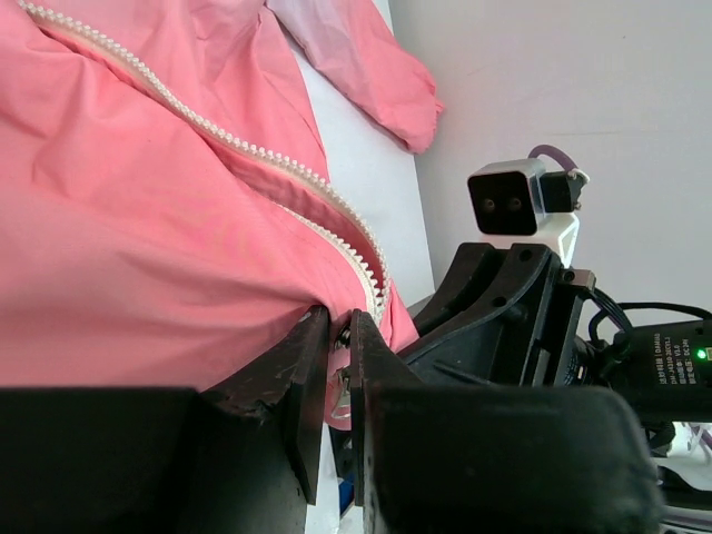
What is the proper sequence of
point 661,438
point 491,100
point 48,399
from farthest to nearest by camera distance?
point 491,100 → point 661,438 → point 48,399

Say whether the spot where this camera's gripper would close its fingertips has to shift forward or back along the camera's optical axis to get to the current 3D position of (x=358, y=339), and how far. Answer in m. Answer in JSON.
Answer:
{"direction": "back", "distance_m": 0.039}

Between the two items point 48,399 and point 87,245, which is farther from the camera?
point 87,245

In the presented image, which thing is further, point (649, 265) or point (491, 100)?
point (491, 100)

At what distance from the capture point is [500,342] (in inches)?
8.55

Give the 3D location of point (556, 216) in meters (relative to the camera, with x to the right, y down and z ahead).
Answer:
(0.118, -0.032, 0.256)

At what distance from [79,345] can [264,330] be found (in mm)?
60

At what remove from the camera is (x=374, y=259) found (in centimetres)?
17.3

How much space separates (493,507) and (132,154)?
0.570 feet

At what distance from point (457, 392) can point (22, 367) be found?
0.506 feet

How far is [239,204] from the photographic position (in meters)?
0.162

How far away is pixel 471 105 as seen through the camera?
700mm

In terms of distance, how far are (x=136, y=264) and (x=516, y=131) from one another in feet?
2.132

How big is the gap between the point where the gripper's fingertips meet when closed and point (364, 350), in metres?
0.049

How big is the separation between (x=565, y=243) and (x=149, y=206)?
8.28 inches

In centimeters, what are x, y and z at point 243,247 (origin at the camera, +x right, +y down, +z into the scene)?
(-4.0, -0.8, 15.5)

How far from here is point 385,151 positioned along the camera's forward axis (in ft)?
2.058

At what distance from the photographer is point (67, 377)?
0.459ft

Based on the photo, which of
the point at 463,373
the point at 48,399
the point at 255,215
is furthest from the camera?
the point at 463,373

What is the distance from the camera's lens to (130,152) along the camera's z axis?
0.535 ft

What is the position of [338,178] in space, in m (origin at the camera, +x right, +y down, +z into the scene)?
(-0.020, -0.108, 0.509)

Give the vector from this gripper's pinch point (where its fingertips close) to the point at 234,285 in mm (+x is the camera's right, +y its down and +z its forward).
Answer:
(-36, -12, 1)

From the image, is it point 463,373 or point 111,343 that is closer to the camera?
point 111,343

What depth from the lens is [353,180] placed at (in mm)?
538

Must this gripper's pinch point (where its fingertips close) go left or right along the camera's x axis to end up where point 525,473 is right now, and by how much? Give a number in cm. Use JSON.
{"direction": "right", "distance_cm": 1.8}

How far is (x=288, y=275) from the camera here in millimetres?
151

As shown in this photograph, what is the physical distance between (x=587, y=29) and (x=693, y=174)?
0.796 ft
